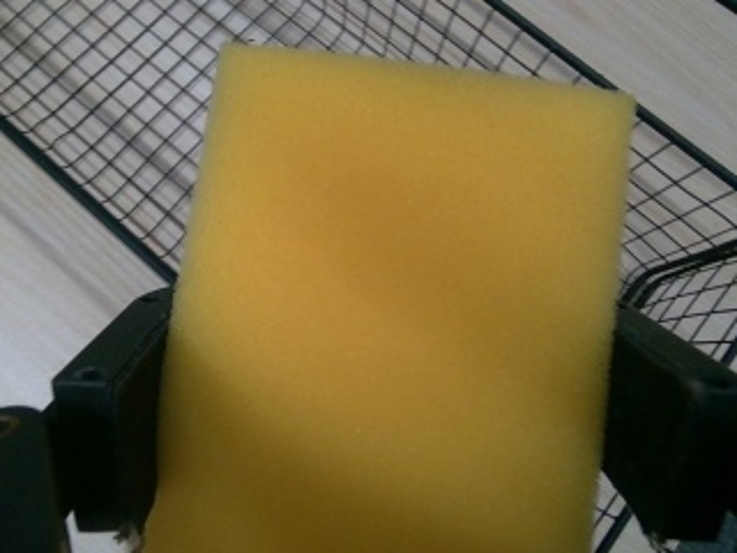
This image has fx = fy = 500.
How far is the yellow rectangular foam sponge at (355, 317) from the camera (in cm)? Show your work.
Real size ~ 6.3 cm
Edges: (175, 295), (612, 349)
Size in pixels = sqrt((612 - 175)**2 + (349 - 295)**2) = 440 px
Depth = focal length * real size / size in pixels = 500 * 6.3 / 440 = 7.2 cm
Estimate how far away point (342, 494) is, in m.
0.067
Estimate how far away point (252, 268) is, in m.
0.070
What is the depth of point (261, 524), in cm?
6.8
